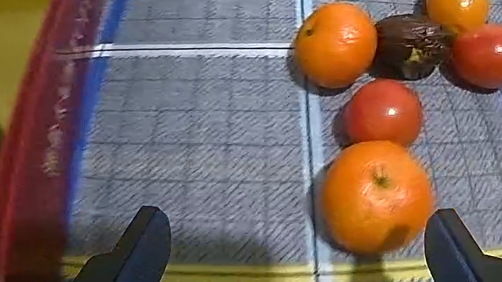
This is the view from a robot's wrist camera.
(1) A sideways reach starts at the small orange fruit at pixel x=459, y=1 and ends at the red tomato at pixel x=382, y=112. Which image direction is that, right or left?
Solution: Left
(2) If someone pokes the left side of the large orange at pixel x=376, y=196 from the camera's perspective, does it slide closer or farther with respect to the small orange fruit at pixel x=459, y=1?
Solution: Closer
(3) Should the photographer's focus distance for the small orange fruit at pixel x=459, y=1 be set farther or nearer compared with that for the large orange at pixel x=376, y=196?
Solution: Farther
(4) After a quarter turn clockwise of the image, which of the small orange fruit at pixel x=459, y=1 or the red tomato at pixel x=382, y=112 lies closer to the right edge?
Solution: The small orange fruit
